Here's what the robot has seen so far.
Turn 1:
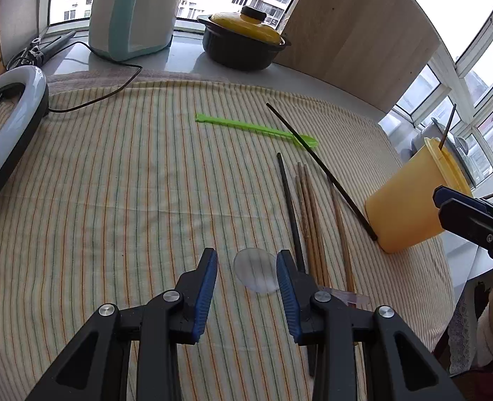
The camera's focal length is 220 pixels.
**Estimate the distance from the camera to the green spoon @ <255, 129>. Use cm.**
27.0 centimetres.

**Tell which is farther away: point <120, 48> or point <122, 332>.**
The farther one is point <120, 48>.

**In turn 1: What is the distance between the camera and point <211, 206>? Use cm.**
The depth is 19.4 centimetres.

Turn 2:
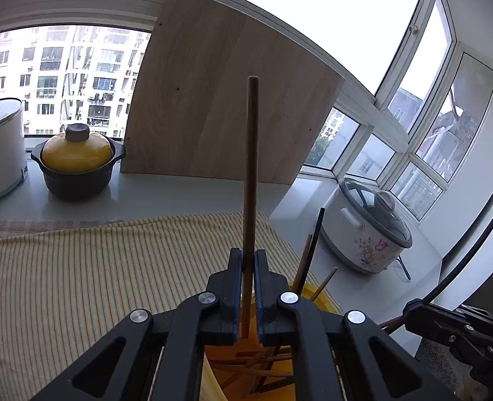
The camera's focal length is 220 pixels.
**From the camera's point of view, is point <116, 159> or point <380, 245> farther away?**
point <380, 245>

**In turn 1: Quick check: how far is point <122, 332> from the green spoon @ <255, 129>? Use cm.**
Close to 25.9 centimetres.

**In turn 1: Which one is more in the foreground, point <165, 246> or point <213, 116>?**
The closer one is point <165, 246>.

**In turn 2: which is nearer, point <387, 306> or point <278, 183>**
Point <387, 306>, it seems.

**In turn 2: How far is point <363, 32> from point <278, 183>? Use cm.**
70.2 centimetres

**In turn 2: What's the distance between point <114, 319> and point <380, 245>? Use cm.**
approx 52.8 centimetres

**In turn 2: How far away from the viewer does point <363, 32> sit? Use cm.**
Its depth is about 55.7 centimetres.

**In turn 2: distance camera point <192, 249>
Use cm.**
That's 35.7 centimetres.

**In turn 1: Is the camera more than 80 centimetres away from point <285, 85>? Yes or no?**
No

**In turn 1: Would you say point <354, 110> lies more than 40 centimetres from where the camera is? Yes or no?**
Yes

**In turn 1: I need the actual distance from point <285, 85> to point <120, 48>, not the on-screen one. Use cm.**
It's about 31.7 centimetres.

